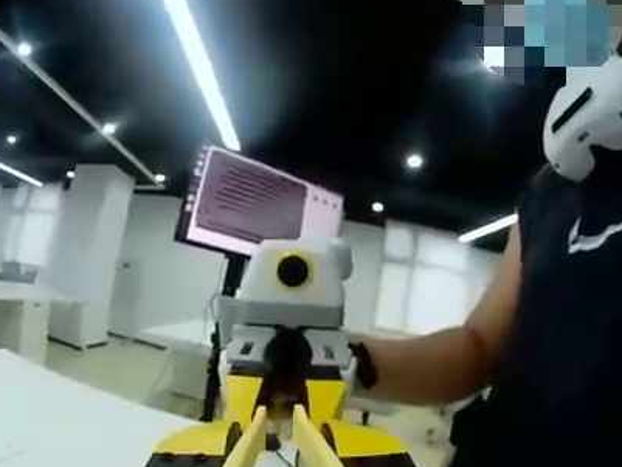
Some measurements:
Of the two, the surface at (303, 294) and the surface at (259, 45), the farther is the surface at (259, 45).
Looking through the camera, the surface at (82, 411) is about 0.6 m away.
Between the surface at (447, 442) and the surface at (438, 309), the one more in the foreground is the surface at (447, 442).
